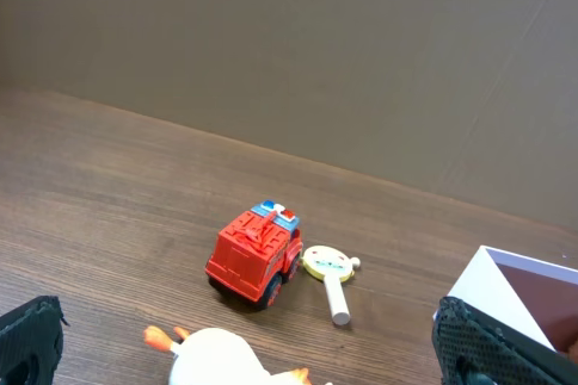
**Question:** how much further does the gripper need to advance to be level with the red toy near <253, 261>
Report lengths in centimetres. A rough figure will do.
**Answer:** 17 centimeters

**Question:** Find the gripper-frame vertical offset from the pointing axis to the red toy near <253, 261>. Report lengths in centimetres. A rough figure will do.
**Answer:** Down by 12 centimeters

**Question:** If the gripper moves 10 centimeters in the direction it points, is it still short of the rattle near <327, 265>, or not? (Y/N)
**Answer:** Y

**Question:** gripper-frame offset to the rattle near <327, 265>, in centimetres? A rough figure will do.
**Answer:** Right by 8 centimeters, then down by 18 centimeters, then forward by 24 centimeters

